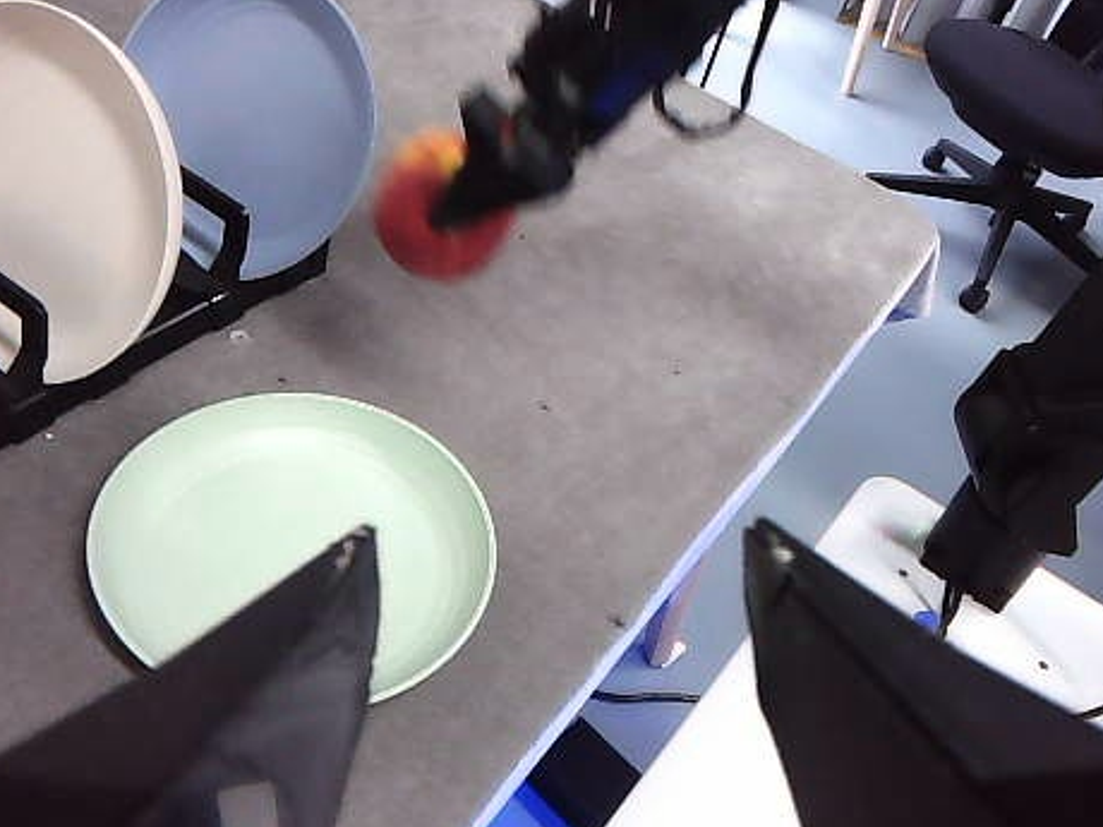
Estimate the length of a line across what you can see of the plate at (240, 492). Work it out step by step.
True span: about 20.1 cm
Opposite edges: (94, 507), (492, 571)
Apparent span = sqrt((492 - 94)^2 + (571 - 507)^2) = 403 px
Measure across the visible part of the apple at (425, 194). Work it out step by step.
True span: about 7.6 cm
Opposite edges: (396, 151), (476, 270)
Apparent span = sqrt((476 - 396)^2 + (270 - 151)^2) = 143 px
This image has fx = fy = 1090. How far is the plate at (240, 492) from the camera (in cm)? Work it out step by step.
Depth = focal length * true span / apparent span = 1090 * 20.1 / 403 = 54.4 cm
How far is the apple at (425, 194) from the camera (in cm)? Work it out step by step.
Depth = focal length * true span / apparent span = 1090 * 7.6 / 143 = 57.9 cm
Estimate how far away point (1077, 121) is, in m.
2.213
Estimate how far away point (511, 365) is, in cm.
72.6
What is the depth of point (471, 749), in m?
0.517
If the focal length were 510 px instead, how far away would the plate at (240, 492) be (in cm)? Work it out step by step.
Depth = focal length * true span / apparent span = 510 * 20.1 / 403 = 25.4 cm
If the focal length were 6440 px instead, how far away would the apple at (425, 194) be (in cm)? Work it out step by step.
Depth = focal length * true span / apparent span = 6440 * 7.6 / 143 = 342.3 cm
